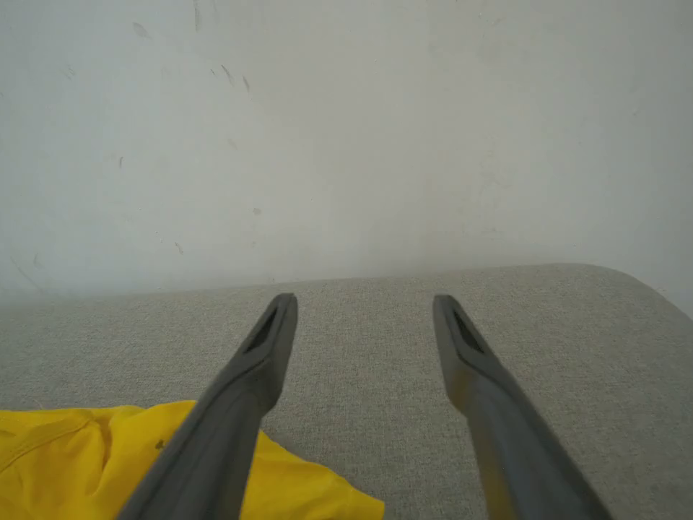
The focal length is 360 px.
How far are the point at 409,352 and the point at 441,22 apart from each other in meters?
0.324

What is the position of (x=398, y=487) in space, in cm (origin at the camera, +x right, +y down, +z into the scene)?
(2.9, 12.9, 20.1)

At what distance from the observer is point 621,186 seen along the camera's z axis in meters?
0.424

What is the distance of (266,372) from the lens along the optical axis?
0.085 metres

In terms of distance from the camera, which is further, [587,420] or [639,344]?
[639,344]

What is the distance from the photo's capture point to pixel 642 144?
0.396 meters

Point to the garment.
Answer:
(51,456)

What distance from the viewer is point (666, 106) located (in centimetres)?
37.2

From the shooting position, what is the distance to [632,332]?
0.289 m

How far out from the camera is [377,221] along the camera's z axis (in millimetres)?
470

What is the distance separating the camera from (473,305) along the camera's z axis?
0.340m

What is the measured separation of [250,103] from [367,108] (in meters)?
0.131

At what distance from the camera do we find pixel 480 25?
349 millimetres

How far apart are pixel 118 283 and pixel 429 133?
498 millimetres

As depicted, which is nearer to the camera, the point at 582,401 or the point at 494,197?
the point at 582,401

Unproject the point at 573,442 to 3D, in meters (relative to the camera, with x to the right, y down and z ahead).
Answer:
(0.140, 0.113, 0.212)

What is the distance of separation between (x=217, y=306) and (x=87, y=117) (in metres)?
0.275

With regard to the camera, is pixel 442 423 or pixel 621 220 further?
pixel 621 220
